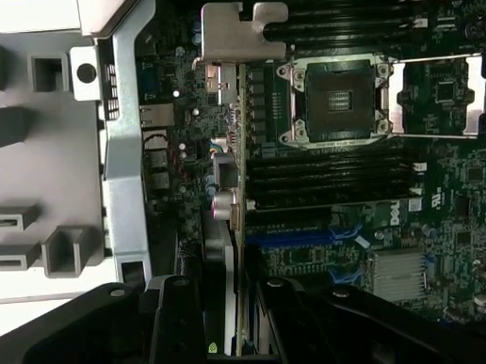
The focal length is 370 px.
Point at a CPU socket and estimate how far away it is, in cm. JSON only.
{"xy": [338, 93], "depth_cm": 30.6}
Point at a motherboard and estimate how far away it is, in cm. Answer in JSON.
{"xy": [343, 155], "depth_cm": 31.4}
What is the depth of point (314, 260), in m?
0.330
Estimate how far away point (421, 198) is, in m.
0.324
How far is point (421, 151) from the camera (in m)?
0.317
